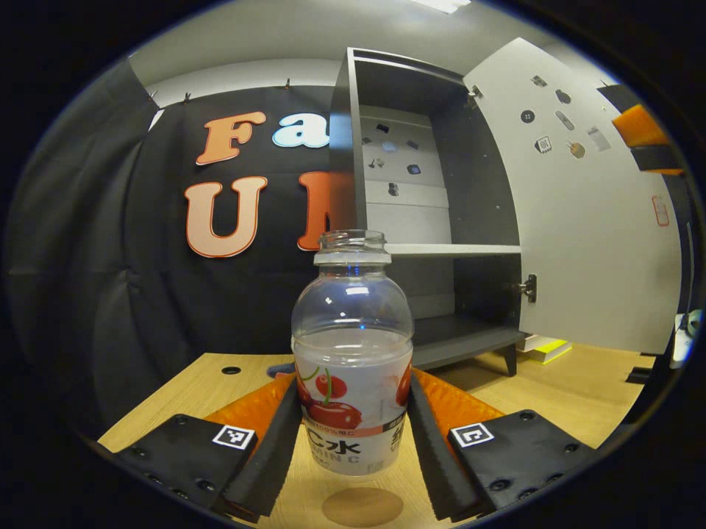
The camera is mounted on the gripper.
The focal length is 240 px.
### Estimate, in the real 3D scene, the distance from the point at (462, 167) to the point at (329, 192). A rough figure will do. Tell me briefly.
About 41 centimetres, straight-line.

### I want to know how far the point at (507, 307) is from the camera. A rough figure will do. Tell me briefly.
44 centimetres or so.

### Is the point at (159, 228) nearer the camera than the point at (544, 319), or is it the reverse? Tell me briefly.
I'd say the point at (544, 319).

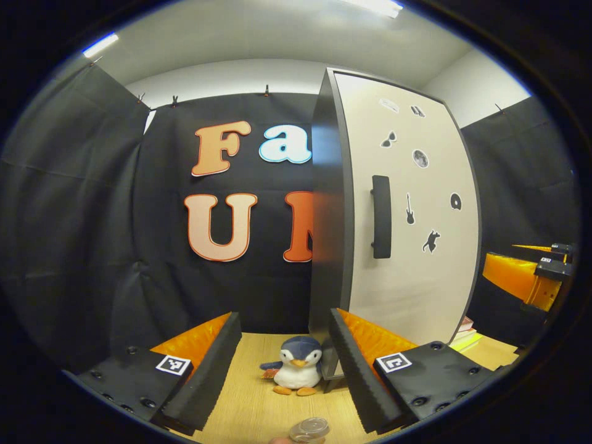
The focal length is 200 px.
### Estimate, in the real 3D scene, the distance from the point at (422, 187) to the point at (274, 105). A rough figure will do. Tell me briefly.
About 88 centimetres, straight-line.

### I want to know how far the point at (422, 187) is from the camera. A rough figure will do. Tell me briefly.
33 centimetres or so.

### Is the point at (274, 105) nearer the camera than the point at (224, 264), or is it the reverse? Tell me briefly.
I'd say the point at (224, 264).

